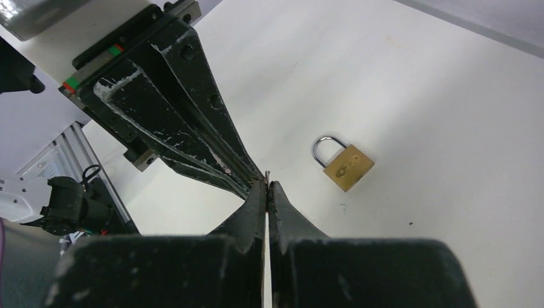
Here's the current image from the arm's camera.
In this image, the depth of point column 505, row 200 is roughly 15.1 inches.
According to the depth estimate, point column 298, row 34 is 24.2 inches from the camera.
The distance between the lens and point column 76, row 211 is 18.5 inches.
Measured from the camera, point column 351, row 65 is 21.4 inches away.
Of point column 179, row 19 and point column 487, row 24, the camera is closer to point column 179, row 19.
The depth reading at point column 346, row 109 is 20.0 inches.
